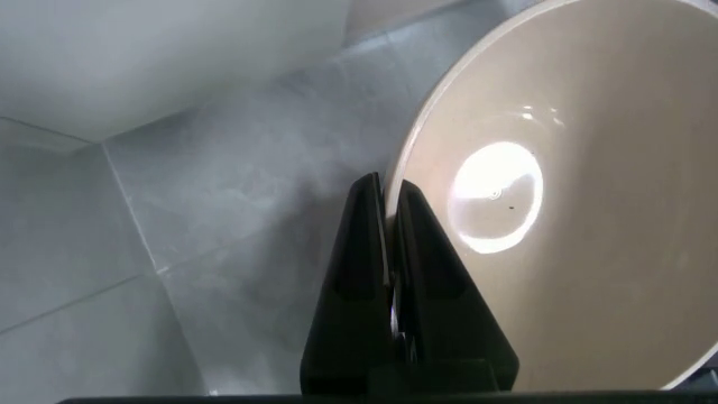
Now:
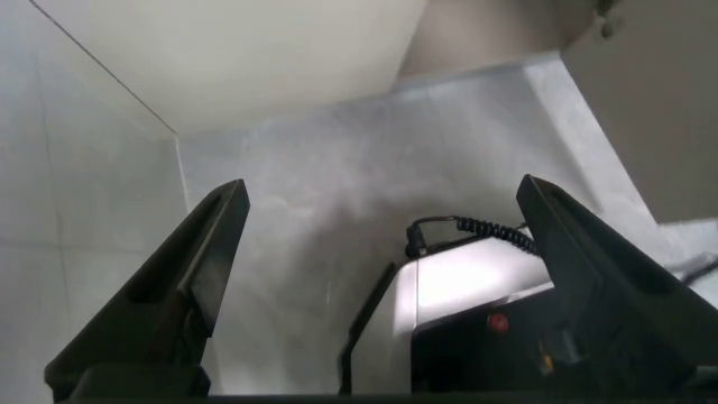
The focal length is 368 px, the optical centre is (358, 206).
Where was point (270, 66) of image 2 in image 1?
[174, 55]
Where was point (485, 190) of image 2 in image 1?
hidden
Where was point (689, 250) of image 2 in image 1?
hidden
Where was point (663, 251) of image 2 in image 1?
hidden
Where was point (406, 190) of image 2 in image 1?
[375, 160]
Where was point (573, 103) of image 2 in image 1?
hidden
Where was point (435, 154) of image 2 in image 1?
[404, 114]
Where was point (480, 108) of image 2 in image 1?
[450, 51]
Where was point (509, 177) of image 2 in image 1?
hidden
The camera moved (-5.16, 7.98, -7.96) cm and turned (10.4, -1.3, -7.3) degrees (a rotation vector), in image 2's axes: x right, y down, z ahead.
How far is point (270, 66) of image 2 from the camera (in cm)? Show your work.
In image 1: (174, 55)
Lens distortion: small
Corrected for the turn = (174, 55) rotated by (-10.4, 1.3, 7.3) degrees = (210, 110)
Disparity in x = 210 - 270 = -60 px
Pixels from centre = 210 - 358 = -148 px
Depth = (focal length * move right - pixels from centre * move ahead) / disparity = (368 * (-5.16) - (-148) * (-7.96)) / (-60) = (-1898.88 - 1178.08) / (-60) = -3076.96 / (-60) = 51.3 cm
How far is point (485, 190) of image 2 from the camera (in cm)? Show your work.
In image 1: hidden, so can't triangulate
Estimated depth: about 80.8 cm
